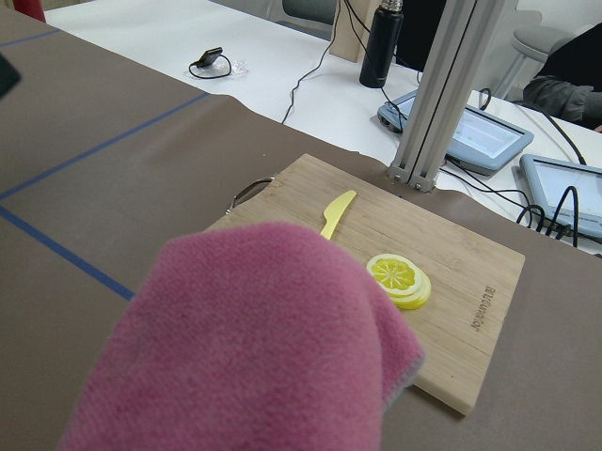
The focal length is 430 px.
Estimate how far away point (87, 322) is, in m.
0.413
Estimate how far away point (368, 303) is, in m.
0.143
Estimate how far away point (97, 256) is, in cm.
47.5
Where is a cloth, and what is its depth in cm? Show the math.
Location: (258, 340)
Opposite edges: (111, 336), (414, 336)
Size in pixels = 414 − 111 = 303 px
Actual size ≈ 9.5 cm
Distance from the camera = focal length × actual size ÷ size in pixels = 430 × 9.5 ÷ 303 = 13.5 cm
